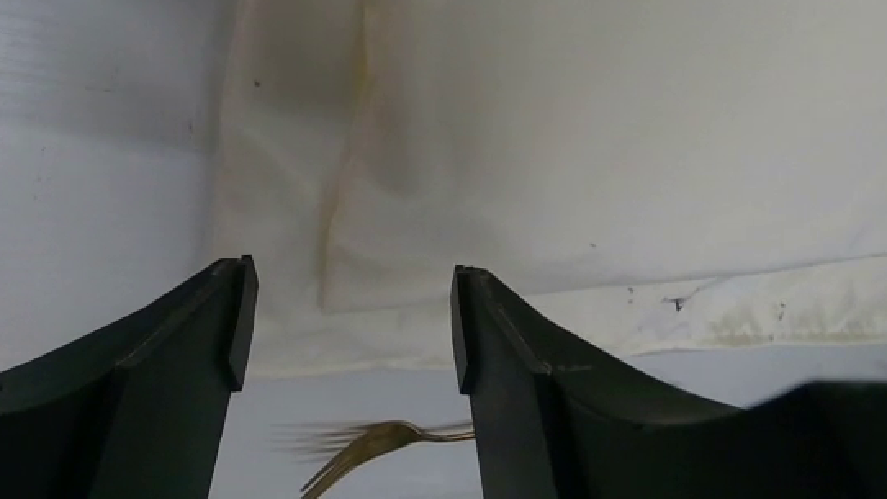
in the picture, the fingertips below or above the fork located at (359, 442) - above
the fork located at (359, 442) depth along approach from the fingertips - 0.01 metres
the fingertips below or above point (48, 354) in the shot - above
